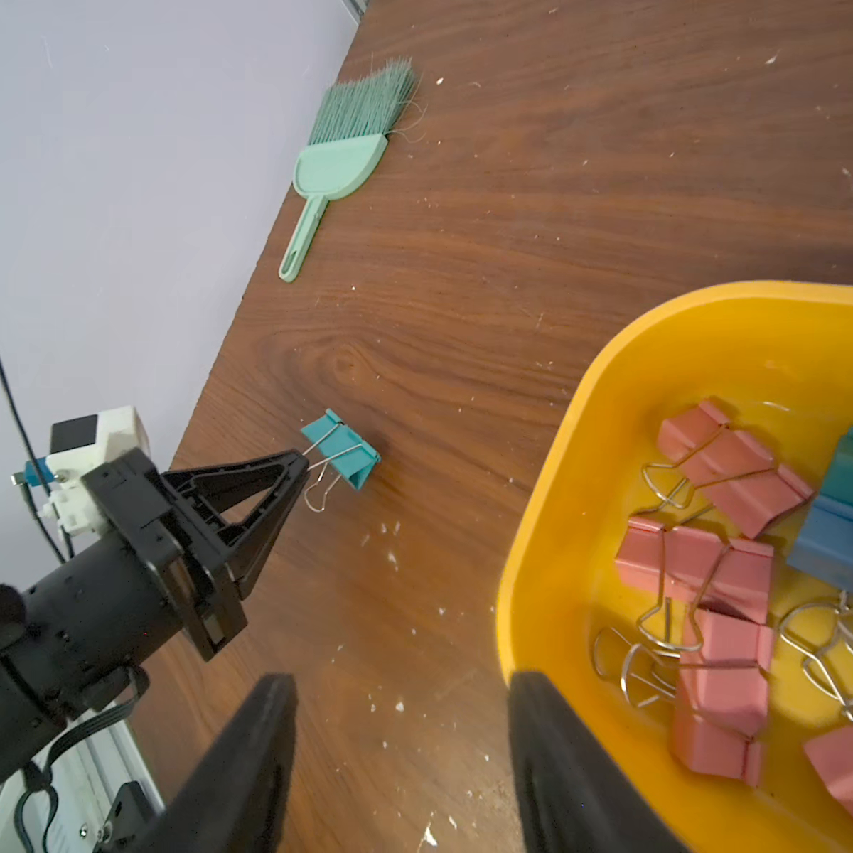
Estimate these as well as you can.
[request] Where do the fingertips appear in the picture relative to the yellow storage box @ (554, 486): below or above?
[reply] below
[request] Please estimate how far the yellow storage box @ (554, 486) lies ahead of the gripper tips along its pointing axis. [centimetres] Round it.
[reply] 10
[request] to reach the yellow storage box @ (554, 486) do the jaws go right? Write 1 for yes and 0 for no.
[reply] 1
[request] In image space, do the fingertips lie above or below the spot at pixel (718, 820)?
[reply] above
